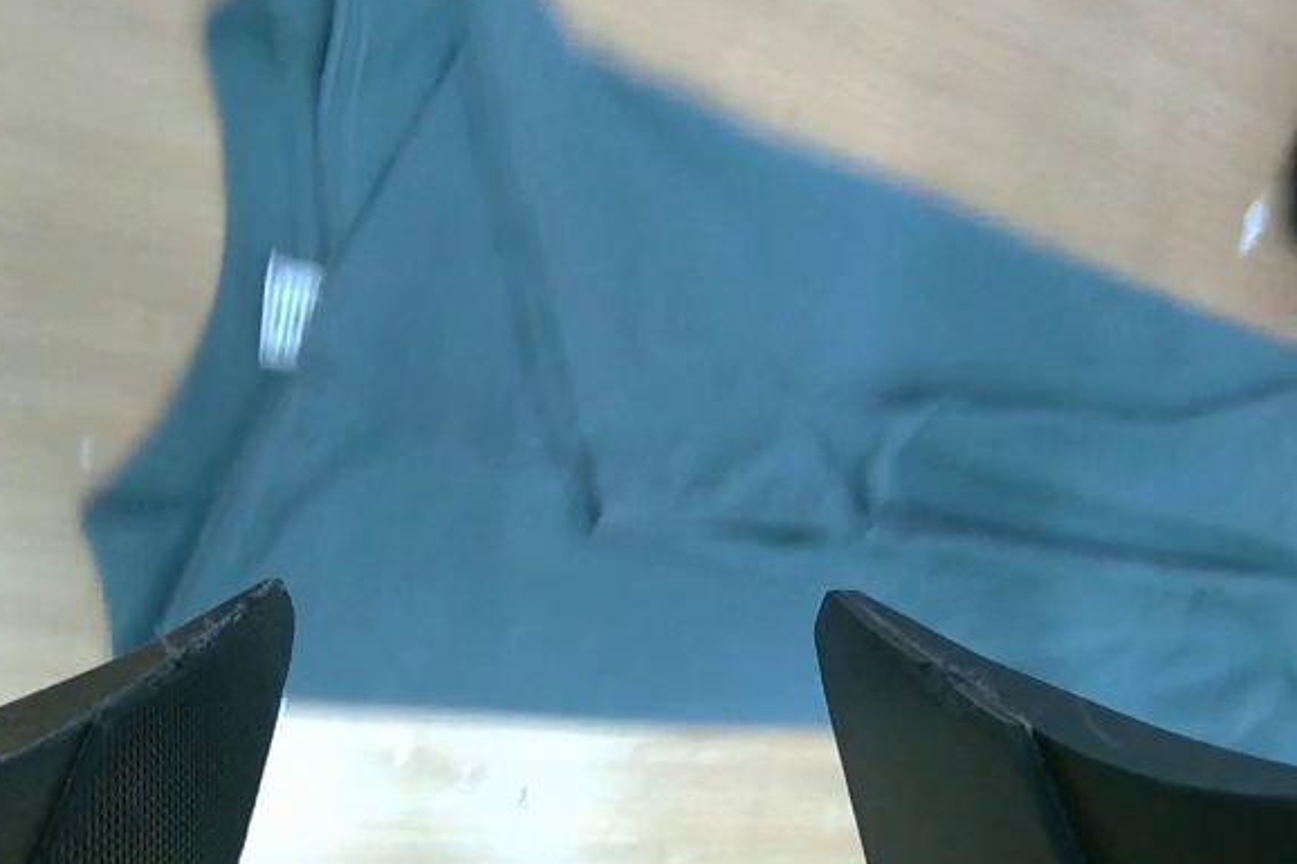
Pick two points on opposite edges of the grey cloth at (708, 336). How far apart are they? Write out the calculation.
Physical span ~ 22.8 cm
Opposite edges: (686, 720), (722, 118)
Apparent span = sqrt((722 - 686)**2 + (720 - 118)**2) = 603 px
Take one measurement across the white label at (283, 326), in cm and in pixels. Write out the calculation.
Physical span ~ 3.4 cm
Opposite edges: (274, 368), (298, 260)
Apparent span = sqrt((298 - 274)**2 + (368 - 260)**2) = 111 px
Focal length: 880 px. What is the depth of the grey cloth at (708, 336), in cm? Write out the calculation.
Distance = focal length * physical span / apparent span = 880 * 22.8 / 603 = 33.3 cm
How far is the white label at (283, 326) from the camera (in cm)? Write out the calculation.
Distance = focal length * physical span / apparent span = 880 * 3.4 / 111 = 27.0 cm
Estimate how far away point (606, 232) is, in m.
0.311
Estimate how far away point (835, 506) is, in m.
0.356
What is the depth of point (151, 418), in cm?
26.2
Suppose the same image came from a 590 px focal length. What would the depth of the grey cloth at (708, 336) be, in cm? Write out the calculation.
Distance = focal length * physical span / apparent span = 590 * 22.8 / 603 = 22.3 cm
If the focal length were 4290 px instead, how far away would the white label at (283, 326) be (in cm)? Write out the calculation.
Distance = focal length * physical span / apparent span = 4290 * 3.4 / 111 = 131.4 cm
